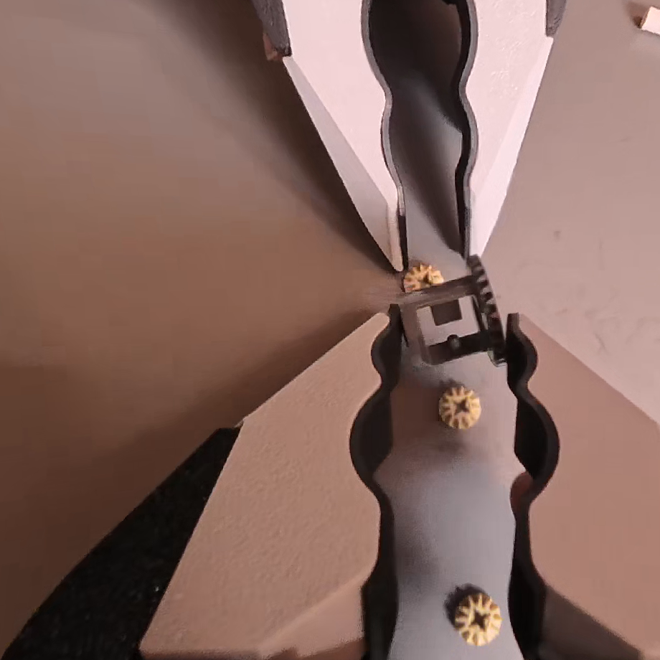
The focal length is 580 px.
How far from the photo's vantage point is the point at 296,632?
65 millimetres

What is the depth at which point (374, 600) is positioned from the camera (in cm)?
7.0

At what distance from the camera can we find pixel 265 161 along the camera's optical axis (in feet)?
0.664

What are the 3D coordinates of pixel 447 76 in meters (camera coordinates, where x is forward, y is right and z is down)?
(0.210, 0.045, -0.090)

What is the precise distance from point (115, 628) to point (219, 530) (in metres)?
0.016

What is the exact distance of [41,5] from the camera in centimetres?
22.7

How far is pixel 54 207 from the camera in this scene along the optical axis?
201 mm

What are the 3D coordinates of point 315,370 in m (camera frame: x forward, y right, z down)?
(0.112, -0.001, 0.008)

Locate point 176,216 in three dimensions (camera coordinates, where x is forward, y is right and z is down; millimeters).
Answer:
(197, -44, -34)

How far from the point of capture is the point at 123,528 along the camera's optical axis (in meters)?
0.083

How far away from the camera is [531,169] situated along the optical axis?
0.642 ft

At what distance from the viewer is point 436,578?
15.3 cm

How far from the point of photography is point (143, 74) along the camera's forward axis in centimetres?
21.6
